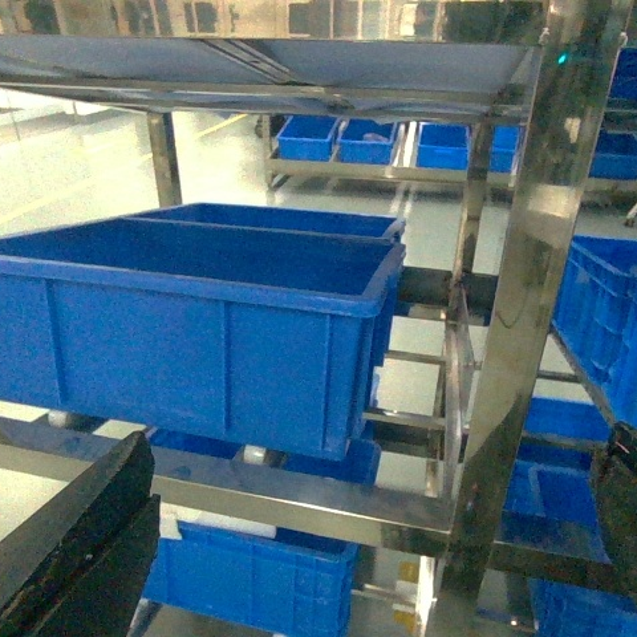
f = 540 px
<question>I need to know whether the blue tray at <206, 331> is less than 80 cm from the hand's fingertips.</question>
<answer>yep</answer>
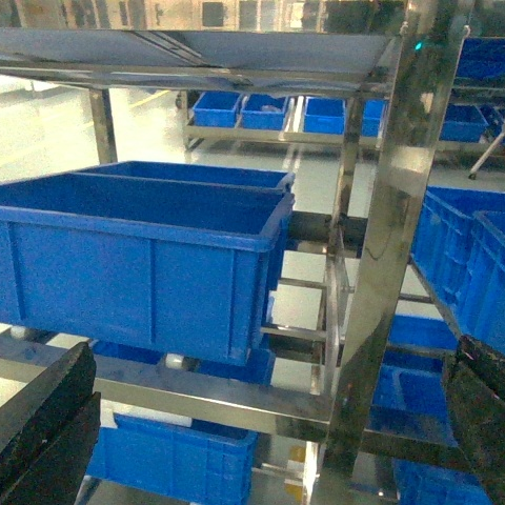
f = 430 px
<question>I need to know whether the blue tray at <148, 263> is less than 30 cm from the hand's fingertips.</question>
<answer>nope</answer>
